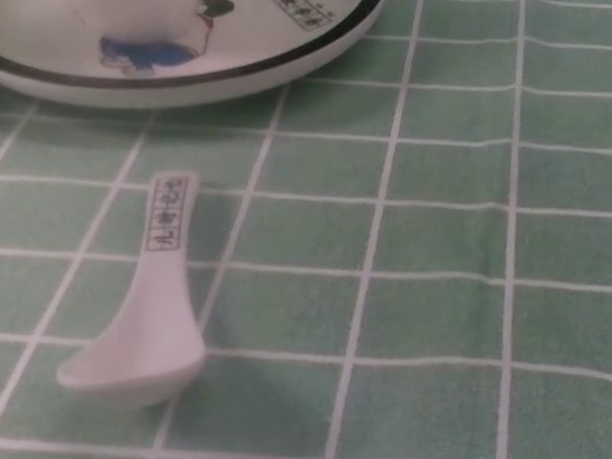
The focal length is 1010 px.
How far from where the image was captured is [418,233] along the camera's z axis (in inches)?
13.65

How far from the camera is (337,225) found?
13.95 inches

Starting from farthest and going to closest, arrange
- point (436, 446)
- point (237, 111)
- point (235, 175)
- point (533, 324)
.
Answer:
point (237, 111)
point (235, 175)
point (533, 324)
point (436, 446)

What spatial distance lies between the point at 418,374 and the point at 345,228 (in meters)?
0.074

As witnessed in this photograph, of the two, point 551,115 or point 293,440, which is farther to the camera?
point 551,115

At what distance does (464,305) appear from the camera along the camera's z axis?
0.317m

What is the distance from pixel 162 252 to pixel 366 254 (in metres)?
0.066

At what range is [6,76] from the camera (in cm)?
40.8

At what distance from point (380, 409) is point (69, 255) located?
0.414 ft

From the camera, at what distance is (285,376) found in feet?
0.987

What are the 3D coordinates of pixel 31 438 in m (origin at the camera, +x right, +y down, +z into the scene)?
(-0.075, 0.058, 0.293)

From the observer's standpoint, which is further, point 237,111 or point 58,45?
point 58,45

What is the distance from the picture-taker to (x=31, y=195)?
382 millimetres

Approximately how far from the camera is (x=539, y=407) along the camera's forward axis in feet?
0.922

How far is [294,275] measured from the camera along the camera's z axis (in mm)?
336

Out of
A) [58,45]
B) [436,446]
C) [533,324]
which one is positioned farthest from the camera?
[58,45]

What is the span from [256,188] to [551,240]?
10.9cm

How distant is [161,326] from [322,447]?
63 mm

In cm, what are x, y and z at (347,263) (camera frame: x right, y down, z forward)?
(1.4, 1.1, 33.9)

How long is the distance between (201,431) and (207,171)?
0.125 meters

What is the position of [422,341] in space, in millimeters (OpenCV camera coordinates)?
(35, 34, 306)

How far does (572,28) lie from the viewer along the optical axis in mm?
448

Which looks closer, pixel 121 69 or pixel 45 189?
pixel 45 189
